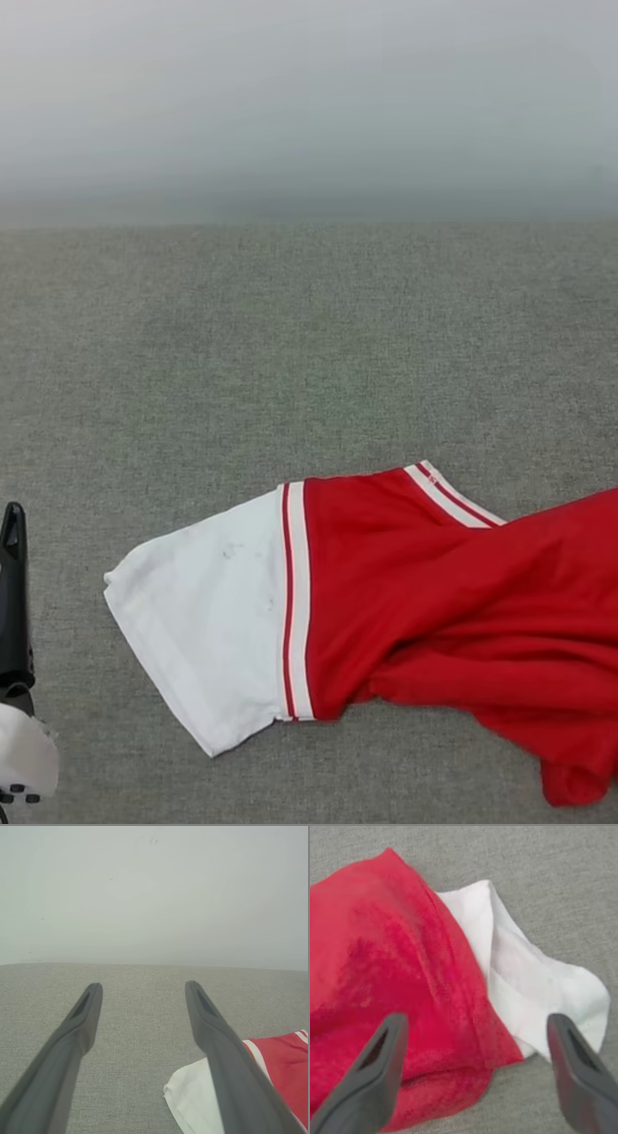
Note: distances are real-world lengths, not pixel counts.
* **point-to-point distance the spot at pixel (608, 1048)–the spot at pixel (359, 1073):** 4.9 inches
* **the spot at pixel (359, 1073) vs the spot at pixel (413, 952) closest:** the spot at pixel (359, 1073)
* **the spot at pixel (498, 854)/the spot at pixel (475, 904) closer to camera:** the spot at pixel (475, 904)
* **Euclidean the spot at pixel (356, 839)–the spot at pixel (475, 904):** 4.9 inches
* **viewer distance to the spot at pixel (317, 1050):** 6.1 inches
